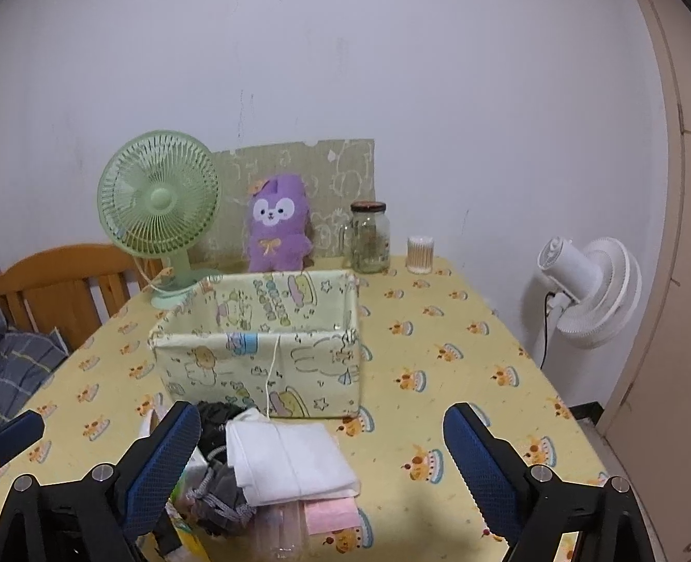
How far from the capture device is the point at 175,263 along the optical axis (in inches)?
22.37

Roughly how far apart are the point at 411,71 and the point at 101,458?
872mm

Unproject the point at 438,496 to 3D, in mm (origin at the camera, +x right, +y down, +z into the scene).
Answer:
(77, 166, 202)

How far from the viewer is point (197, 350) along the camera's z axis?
253mm

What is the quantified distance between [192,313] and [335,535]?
11.03 inches

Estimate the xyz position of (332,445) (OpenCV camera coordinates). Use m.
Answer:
(-0.009, 0.125, 0.222)

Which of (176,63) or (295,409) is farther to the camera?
(176,63)

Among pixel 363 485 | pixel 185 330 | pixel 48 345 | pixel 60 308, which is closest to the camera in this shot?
pixel 363 485

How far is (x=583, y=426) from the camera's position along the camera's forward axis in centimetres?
102.6

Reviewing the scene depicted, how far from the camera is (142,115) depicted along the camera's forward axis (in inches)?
24.05

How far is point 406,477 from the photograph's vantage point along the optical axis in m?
0.222

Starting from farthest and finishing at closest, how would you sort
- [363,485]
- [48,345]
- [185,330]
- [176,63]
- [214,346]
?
1. [48,345]
2. [176,63]
3. [185,330]
4. [214,346]
5. [363,485]

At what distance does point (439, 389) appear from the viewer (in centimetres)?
32.4

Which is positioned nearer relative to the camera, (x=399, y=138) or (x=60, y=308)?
(x=399, y=138)

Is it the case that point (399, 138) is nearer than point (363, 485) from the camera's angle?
No

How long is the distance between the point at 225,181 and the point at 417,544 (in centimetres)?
75.8

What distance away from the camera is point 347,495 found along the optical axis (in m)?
0.198

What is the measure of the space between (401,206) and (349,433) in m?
0.572

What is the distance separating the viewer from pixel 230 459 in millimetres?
180

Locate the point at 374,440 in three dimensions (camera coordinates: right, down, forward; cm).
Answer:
(2.8, 14.3, 26.3)

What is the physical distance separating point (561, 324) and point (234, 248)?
83.1 centimetres

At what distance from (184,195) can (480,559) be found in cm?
58.2

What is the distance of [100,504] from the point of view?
0.134ft
